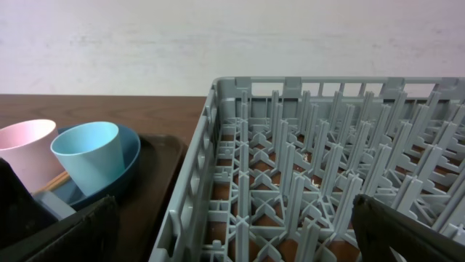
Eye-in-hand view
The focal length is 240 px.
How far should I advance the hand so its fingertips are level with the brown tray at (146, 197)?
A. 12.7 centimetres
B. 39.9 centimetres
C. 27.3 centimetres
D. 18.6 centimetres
D
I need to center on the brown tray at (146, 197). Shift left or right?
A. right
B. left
B
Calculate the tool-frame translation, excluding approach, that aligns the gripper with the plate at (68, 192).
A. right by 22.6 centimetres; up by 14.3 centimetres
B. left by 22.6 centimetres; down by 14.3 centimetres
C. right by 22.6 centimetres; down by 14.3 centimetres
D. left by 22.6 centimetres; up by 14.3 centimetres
B
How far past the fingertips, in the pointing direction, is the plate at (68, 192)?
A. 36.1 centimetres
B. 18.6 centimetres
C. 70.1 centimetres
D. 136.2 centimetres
B
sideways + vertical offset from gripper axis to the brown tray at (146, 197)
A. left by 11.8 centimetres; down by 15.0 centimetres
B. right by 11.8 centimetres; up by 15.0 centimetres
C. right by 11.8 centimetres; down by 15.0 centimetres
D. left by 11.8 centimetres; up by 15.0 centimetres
A
